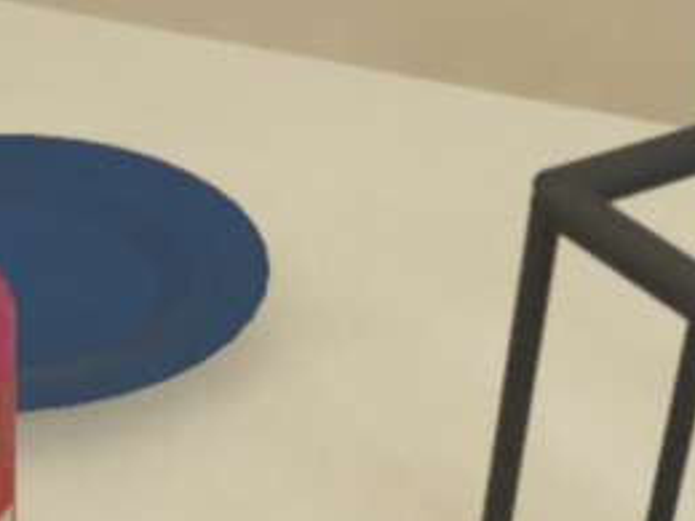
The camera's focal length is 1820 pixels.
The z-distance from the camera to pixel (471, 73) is 2.704m.
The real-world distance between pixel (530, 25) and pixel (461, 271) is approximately 2.280m.
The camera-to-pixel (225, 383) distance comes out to 0.573m.
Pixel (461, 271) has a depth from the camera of 0.643m.
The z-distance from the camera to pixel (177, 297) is 0.598m.
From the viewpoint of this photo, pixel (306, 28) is 2.794m away.
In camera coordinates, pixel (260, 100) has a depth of 0.745m.
